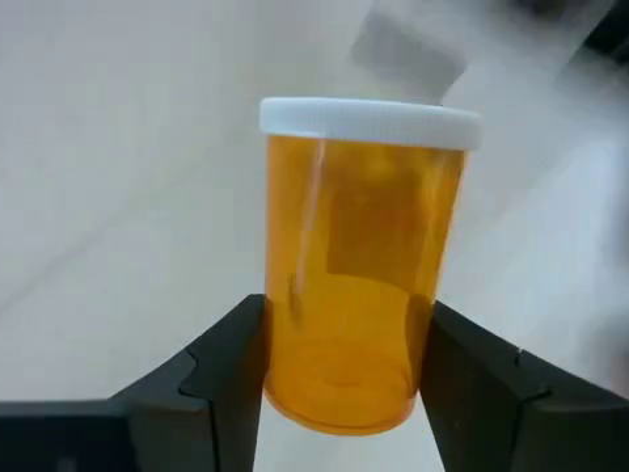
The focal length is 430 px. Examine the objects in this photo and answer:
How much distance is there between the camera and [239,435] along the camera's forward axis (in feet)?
0.24

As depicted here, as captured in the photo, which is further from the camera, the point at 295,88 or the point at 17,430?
the point at 295,88

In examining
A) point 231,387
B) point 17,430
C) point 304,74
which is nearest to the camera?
point 17,430

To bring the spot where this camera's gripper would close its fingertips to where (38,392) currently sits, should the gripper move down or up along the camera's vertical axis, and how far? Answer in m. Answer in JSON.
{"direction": "down", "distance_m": 0.087}

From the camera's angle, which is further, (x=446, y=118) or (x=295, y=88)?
(x=295, y=88)

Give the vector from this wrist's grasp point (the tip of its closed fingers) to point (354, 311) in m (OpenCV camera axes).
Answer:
(0.001, -0.006, -0.027)

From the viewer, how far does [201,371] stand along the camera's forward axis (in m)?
0.07

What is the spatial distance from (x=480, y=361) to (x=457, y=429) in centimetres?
1.7

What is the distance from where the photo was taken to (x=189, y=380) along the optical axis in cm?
6.2

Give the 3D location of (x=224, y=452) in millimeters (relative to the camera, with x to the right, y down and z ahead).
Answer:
(-14, 34, 65)

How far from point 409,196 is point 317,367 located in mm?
39

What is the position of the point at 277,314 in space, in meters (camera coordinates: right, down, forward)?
(-0.008, 0.016, 0.089)

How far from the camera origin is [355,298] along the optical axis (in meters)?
0.08

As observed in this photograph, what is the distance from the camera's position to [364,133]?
0.07 m

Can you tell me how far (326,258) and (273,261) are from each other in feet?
0.04

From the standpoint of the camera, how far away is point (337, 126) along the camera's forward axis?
73mm

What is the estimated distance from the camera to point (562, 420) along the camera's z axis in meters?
0.05

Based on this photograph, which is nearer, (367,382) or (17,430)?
(17,430)

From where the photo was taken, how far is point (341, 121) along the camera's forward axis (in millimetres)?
72

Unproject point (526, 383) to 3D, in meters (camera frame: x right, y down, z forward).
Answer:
(0.031, 0.022, 0.063)

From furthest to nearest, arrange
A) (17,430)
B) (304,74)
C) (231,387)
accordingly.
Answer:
(304,74), (231,387), (17,430)

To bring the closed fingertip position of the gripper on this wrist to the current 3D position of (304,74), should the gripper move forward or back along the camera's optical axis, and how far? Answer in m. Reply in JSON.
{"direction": "forward", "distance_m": 0.256}

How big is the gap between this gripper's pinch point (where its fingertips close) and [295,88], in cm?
30.1

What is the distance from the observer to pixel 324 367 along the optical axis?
8.6 cm

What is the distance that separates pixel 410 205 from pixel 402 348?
30mm

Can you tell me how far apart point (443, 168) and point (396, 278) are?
22 mm
